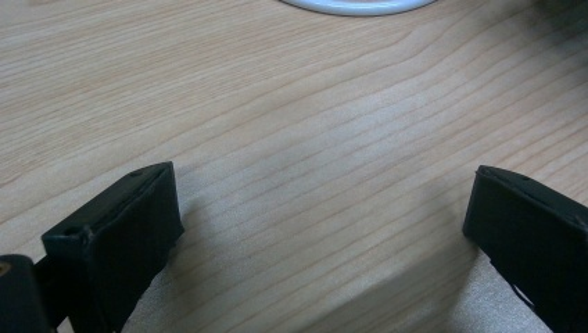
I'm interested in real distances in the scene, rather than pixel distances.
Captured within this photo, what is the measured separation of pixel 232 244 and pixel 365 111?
0.07 m

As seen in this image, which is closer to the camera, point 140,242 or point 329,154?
point 140,242

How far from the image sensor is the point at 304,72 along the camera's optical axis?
0.12 meters

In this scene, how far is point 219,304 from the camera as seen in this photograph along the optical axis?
88 mm

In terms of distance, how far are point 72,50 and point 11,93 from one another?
0.095ft

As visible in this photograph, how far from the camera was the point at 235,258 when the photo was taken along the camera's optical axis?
9.3 cm

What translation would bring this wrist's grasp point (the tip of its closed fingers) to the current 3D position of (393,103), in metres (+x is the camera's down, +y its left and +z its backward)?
(-0.032, -0.029, -0.005)

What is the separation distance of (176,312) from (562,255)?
94mm

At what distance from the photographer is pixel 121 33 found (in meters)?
0.13

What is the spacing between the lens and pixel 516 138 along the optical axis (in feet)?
0.37

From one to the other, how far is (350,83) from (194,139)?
65 mm

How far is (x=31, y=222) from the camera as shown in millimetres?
99

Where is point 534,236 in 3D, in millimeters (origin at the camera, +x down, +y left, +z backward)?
(15, -50, -62)

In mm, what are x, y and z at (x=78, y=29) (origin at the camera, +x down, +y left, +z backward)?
(-62, 98, -135)

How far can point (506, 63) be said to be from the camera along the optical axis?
128 millimetres

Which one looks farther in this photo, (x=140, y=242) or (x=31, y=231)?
(x=31, y=231)

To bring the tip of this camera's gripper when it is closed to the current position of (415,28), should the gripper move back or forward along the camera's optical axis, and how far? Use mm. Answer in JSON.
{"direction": "forward", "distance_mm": 22}

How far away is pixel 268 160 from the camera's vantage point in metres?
0.11

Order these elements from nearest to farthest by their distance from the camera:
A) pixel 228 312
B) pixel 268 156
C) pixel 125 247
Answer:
pixel 125 247 → pixel 228 312 → pixel 268 156

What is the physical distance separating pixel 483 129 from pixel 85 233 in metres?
0.13

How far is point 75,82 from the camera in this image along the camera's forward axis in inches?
4.82

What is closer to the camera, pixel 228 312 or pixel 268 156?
pixel 228 312

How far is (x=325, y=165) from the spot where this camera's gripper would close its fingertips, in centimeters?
1.0

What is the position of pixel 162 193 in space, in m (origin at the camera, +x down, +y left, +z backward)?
(0.007, 0.033, -0.076)

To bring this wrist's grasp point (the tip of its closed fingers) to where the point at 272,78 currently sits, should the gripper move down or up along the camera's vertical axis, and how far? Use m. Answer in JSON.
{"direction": "up", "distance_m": 0.044}

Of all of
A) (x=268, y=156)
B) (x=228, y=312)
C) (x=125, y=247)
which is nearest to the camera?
(x=125, y=247)

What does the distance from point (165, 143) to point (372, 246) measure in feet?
0.27
